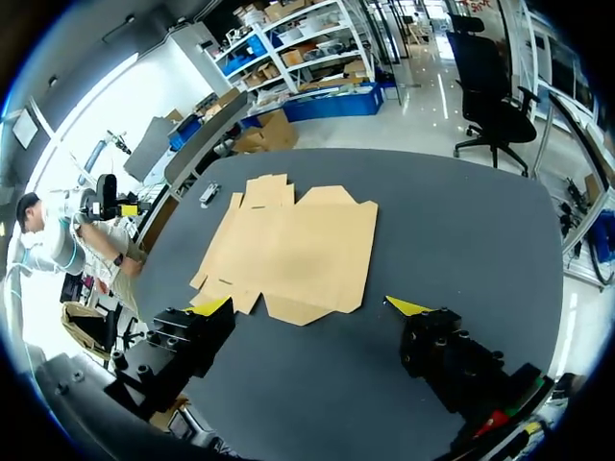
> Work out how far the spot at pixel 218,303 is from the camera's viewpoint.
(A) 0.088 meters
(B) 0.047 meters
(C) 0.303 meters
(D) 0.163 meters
A
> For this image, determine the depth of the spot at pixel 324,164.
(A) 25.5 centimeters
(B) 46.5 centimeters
B
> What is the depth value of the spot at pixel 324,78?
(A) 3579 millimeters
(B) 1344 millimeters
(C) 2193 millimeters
C
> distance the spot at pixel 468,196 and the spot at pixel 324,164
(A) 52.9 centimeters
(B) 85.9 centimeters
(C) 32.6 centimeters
C
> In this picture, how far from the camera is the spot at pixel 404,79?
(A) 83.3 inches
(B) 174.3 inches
A
